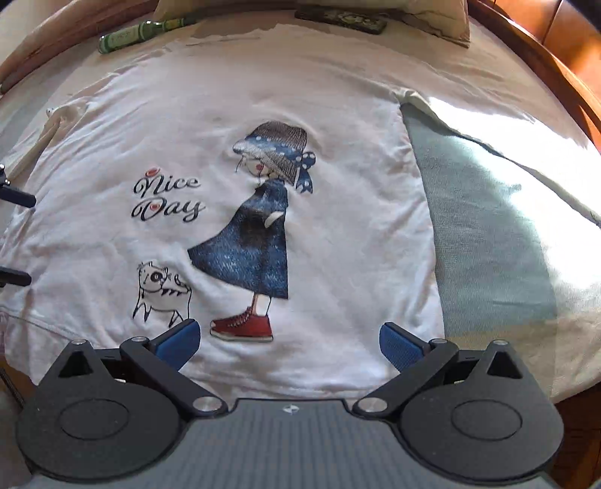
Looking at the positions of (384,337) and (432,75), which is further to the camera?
(432,75)

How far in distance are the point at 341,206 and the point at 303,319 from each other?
0.280 ft

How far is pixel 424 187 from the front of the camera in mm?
196

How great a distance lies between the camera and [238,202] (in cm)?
20.1

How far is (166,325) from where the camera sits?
16.5 cm

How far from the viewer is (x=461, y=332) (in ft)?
0.494

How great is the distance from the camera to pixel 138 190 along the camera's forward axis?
0.213 meters

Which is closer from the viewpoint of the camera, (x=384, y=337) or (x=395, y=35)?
(x=384, y=337)

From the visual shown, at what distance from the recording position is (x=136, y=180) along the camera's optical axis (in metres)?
0.219

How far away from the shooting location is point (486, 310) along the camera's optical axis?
0.154 meters

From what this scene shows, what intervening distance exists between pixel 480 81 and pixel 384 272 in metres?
0.364

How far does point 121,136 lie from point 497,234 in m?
0.379

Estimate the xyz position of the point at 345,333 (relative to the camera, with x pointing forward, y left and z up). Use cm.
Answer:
(15.9, -3.2, -4.4)

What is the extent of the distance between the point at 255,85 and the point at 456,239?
10.00 inches

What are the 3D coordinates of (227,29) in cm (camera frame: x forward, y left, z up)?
(36.5, 11.3, 40.8)

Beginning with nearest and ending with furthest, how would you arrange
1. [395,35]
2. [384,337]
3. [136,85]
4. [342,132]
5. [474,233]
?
[384,337] < [474,233] < [342,132] < [136,85] < [395,35]

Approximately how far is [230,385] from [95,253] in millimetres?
154

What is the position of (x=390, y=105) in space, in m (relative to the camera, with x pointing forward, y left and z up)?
(0.232, -0.098, 0.150)

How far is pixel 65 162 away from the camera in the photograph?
0.248 metres

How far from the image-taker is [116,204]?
0.688 feet

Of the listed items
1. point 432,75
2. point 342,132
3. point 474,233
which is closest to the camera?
point 474,233

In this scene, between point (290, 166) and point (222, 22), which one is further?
point (222, 22)

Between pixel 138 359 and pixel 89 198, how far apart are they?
22.6 cm
